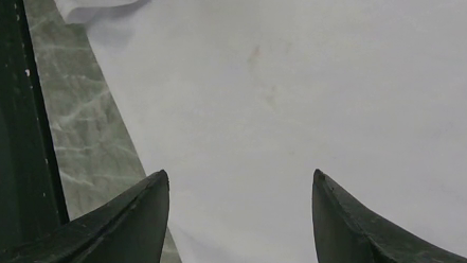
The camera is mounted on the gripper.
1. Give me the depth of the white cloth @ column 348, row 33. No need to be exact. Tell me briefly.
The depth of the white cloth @ column 348, row 33 is 31 cm.
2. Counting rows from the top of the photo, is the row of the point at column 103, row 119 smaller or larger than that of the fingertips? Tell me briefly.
The row number is smaller for the point at column 103, row 119.
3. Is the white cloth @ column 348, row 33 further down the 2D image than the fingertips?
No.
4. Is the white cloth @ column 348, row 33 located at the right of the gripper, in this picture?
yes
